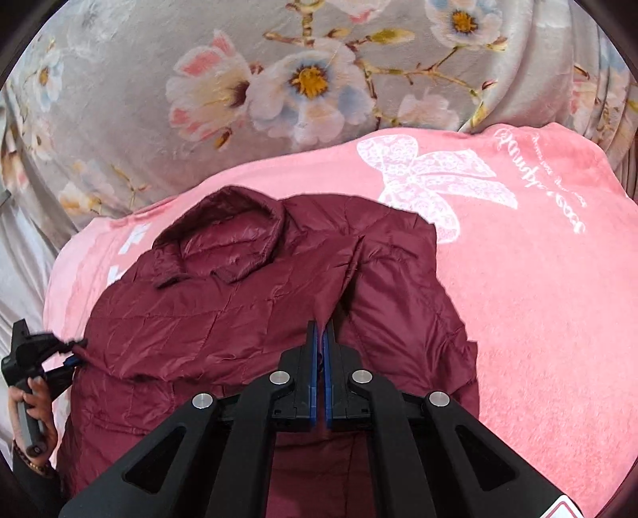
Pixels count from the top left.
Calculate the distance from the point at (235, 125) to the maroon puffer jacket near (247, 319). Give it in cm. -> Approx. 35.8 cm
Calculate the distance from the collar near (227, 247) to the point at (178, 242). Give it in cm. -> Approx. 11.4 cm
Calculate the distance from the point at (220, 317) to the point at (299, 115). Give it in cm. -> Approx. 36.1 cm
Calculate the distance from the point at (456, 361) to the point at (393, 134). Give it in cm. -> Approx. 40.1 cm
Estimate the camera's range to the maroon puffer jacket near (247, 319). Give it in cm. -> Approx. 20.7 cm
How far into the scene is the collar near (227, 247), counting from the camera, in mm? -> Approx. 304 mm
